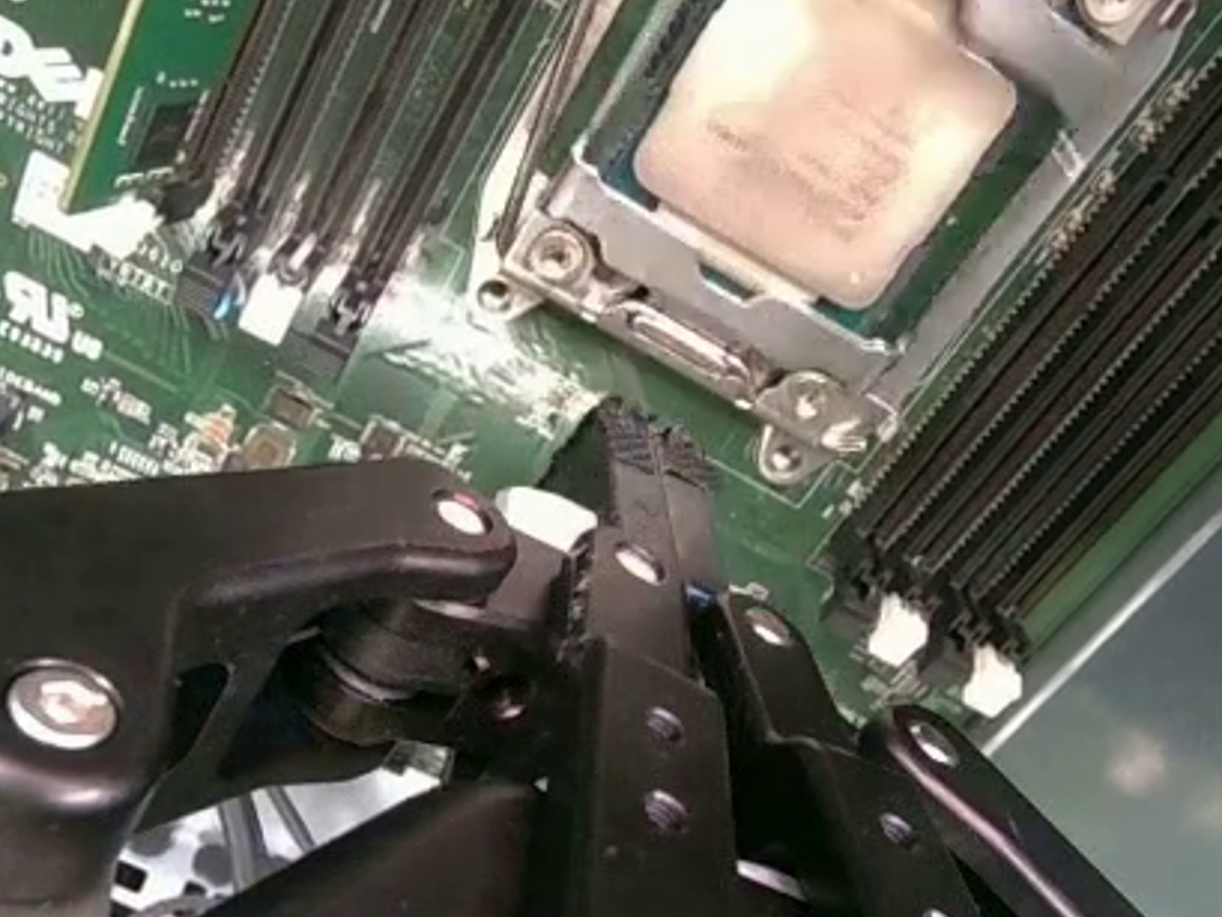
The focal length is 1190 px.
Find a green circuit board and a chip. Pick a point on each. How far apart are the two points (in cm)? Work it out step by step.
Green circuit board: pixel (43, 303), depth ≈ 19.5 cm
Chip: pixel (826, 123), depth ≈ 16.5 cm
Difference across the image ≈ 12.3 cm
Depth difference = 19.5 − 16.5 = 3.0 cm
Straight-line distance = √(difference across the image² + depth difference²) = √(12.3² + 3.0²) = 12.7 cm
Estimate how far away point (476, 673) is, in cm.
11.4
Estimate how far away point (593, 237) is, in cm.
17.8
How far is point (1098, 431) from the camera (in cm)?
19.2
